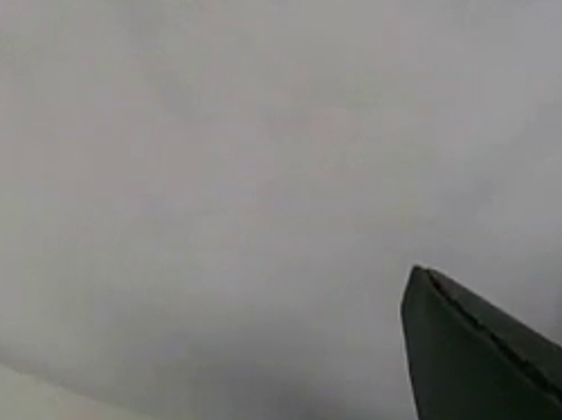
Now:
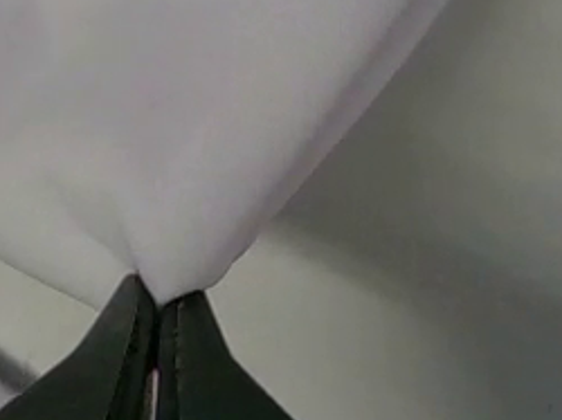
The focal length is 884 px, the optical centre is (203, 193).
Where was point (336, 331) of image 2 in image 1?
out of view
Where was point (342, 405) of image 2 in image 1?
out of view
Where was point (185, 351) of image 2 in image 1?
on the gripper
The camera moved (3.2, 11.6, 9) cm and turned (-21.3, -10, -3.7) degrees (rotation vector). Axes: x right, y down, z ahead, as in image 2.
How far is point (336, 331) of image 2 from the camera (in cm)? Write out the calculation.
Same point in image 1: out of view, so can't triangulate
Depth by eye: about 25.5 cm
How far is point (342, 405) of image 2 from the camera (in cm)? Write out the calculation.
Same point in image 1: out of view, so can't triangulate
Depth by eye: about 26.2 cm
